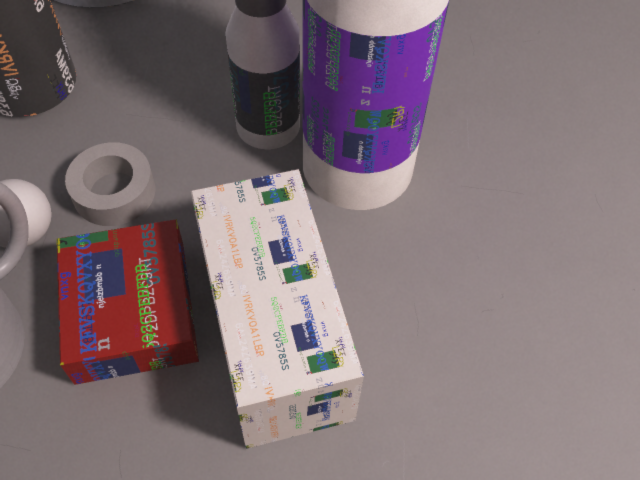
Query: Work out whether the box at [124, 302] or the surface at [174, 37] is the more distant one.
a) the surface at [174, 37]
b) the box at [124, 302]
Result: a)
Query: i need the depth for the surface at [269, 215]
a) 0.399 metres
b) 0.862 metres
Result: a)
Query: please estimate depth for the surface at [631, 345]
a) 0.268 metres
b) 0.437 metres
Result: b)
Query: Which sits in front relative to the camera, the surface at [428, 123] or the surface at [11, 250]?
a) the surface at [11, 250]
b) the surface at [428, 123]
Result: a)
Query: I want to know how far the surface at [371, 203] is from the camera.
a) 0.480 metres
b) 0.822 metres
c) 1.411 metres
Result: a)
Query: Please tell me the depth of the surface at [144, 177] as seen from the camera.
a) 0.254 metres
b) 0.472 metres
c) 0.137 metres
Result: b)
